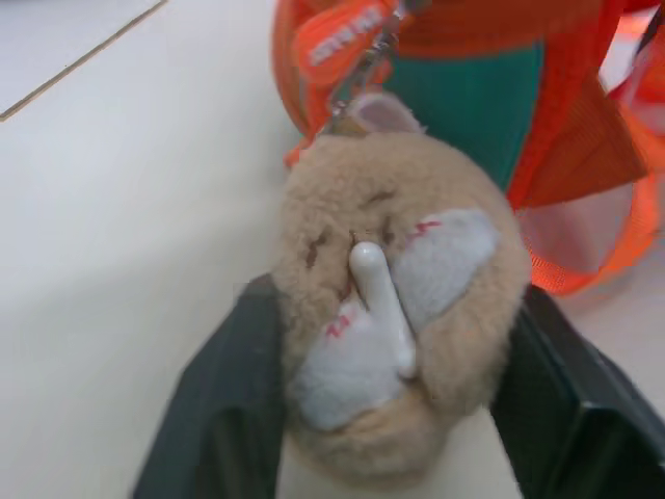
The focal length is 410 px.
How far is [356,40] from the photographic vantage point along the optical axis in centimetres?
8.8

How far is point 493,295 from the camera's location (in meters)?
0.071

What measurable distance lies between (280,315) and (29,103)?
0.688 feet

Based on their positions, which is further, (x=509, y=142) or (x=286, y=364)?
(x=509, y=142)

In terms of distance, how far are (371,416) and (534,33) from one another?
0.275ft

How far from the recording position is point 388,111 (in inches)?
3.95

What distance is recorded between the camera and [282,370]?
0.247ft

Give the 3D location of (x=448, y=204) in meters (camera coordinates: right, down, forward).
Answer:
(0.022, -0.009, 0.079)

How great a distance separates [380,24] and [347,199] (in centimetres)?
3.9

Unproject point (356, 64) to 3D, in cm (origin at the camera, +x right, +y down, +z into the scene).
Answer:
(0.5, -4.2, 9.2)

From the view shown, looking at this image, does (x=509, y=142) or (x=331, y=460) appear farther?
(x=509, y=142)

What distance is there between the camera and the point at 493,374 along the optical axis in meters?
0.071

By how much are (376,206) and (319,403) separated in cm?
3.9

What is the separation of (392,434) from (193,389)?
1.35 inches

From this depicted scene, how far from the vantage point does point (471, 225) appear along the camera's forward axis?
0.250 ft

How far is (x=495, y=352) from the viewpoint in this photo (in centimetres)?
6.9

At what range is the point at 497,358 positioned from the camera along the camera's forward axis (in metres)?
0.070

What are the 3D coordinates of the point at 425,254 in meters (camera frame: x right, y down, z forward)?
(0.017, 0.001, 0.075)

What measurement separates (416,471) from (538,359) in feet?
0.099

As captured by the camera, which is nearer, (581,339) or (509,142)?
(581,339)

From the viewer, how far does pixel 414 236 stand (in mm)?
77
